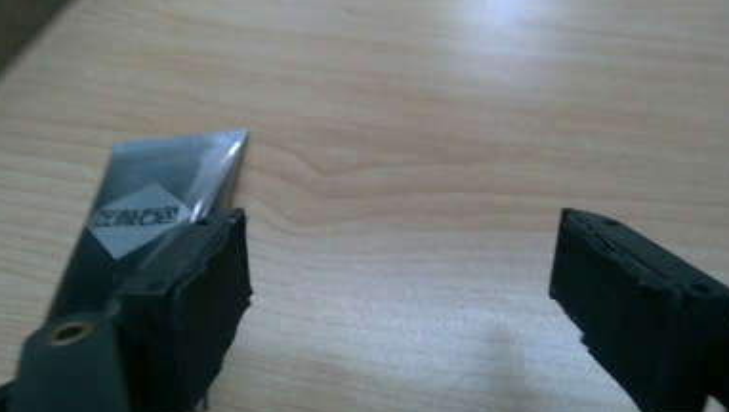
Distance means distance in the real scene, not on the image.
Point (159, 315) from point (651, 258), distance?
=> It comes to 8.3 cm.
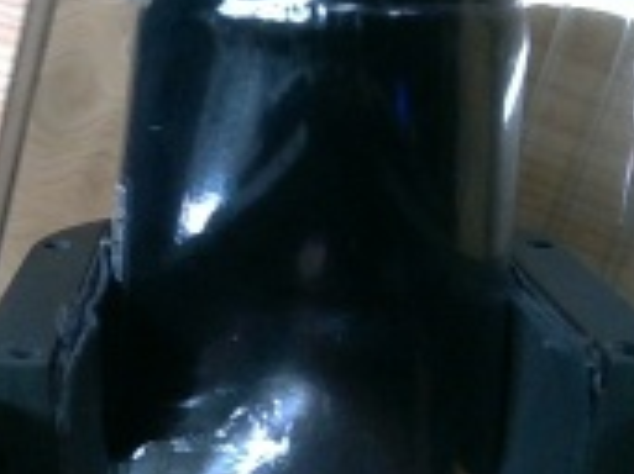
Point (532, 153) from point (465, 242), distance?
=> It comes to 6.5 cm.
